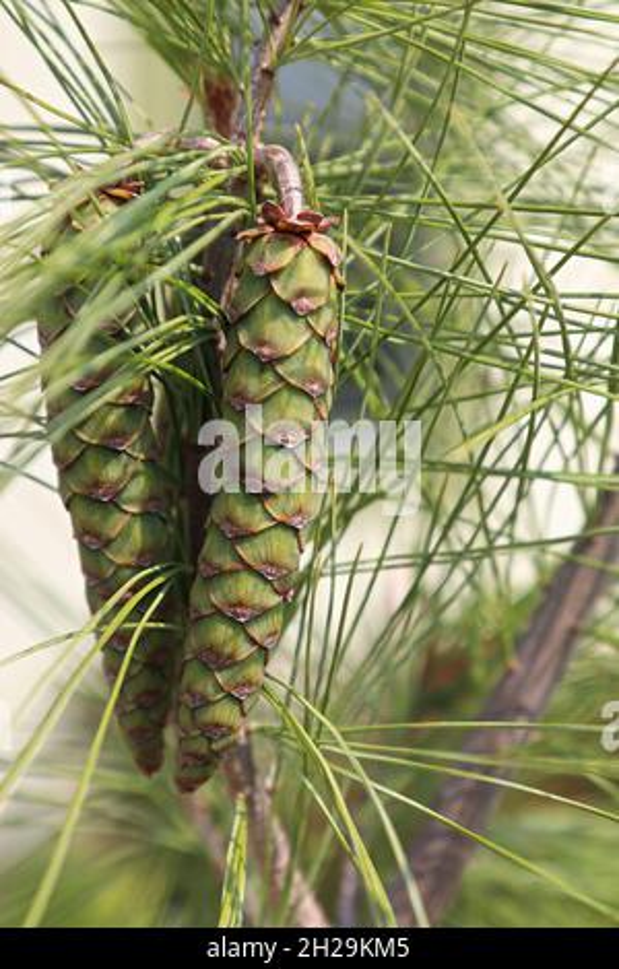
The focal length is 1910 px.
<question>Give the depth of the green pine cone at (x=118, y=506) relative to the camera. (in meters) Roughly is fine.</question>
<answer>0.43 m.</answer>
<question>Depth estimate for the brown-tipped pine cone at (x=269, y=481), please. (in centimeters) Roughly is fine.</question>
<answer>41 cm.</answer>
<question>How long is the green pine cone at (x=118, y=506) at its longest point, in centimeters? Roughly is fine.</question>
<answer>13 cm.</answer>
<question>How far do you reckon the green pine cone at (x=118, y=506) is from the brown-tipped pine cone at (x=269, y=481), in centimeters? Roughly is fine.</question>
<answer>4 cm.</answer>
